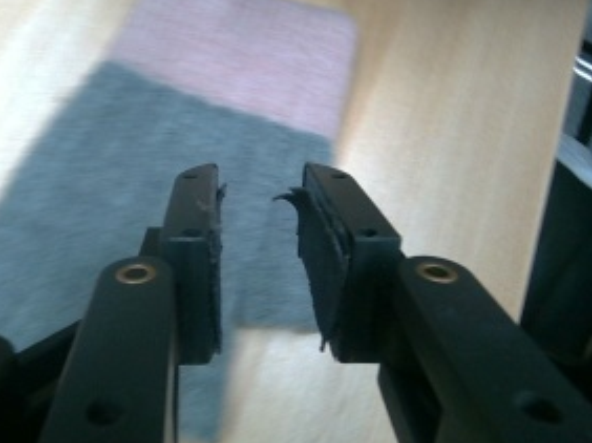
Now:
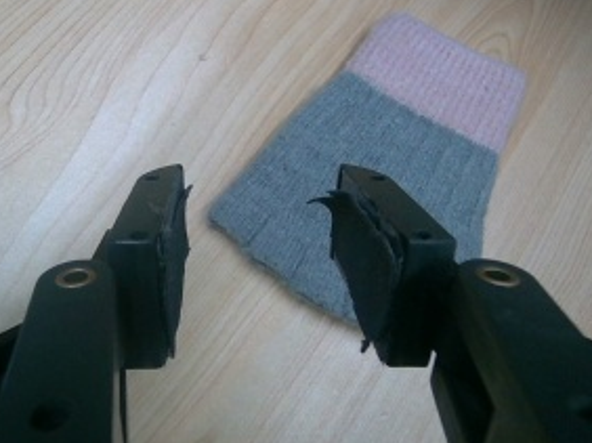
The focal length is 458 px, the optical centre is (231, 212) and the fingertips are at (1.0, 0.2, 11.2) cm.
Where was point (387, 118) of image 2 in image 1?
[169, 119]
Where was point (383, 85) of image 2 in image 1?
[159, 71]
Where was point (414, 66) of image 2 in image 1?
[201, 35]
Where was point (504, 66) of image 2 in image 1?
[325, 12]
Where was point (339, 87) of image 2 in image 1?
[97, 86]
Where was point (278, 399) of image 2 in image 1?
out of view
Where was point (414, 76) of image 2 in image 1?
[202, 50]
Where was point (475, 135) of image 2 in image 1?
[295, 119]
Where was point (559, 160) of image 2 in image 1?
[417, 122]
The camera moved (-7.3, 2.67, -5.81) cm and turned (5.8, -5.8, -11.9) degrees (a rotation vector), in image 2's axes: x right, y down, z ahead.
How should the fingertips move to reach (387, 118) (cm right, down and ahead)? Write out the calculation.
Same point in image 1: (169, 119)
Lens distortion: small
Without the rotation = (169, 119) rotated by (-5.8, 5.8, 11.9) degrees = (231, 161)
Disparity in x = 231 - 387 = -156 px
Pixels from centre = 231 - 231 = 0 px
Depth = (focal length · move right - pixels from centre · move ahead) / disparity = (458 · (-7.3) - 0 · (-5.81)) / (-156) = (-3343.4 - 0) / (-156) = -3343.4 / (-156) = 21.4 cm
Right of the camera = (x - centre x) · depth / focal length = (387 - 231) · 21.4 / 458 = 7.3 cm
Down from the camera = (y - centre y) · depth / focal length = (118 - 212) · 21.4 / 458 = -4.4 cm
Offset = (right, down, depth) - fingertips = (7.3, -4.4, 21.4) - (1.0, 0.2, 11.2) = (6.3, -4.6, 10.2) cm
Between the fingers? no
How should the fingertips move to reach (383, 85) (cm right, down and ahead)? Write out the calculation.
Same point in image 1: (159, 71)
Lens distortion: small
Without the rotation = (159, 71) rotated by (-5.8, 5.8, 11.9) degrees = (232, 114)
Disparity in x = 232 - 383 = -151 px
Pixels from centre = 232 - 231 = 1 px
Depth = (focal length · move right - pixels from centre · move ahead) / disparity = (458 · (-7.3) - 1 · (-5.81)) / (-151) = (-3343.4 - (-5.81)) / (-151) = -3337.59 / (-151) = 22.1 cm
Right of the camera = (x - centre x) · depth / focal length = (383 - 231) · 22.1 / 458 = 7.3 cm
Down from the camera = (y - centre y) · depth / focal length = (85 - 212) · 22.1 / 458 = -6.1 cm
Offset = (right, down, depth) - fingertips = (7.3, -6.1, 22.1) - (1.0, 0.2, 11.2) = (6.3, -6.3, 10.9) cm
Between the fingers? no
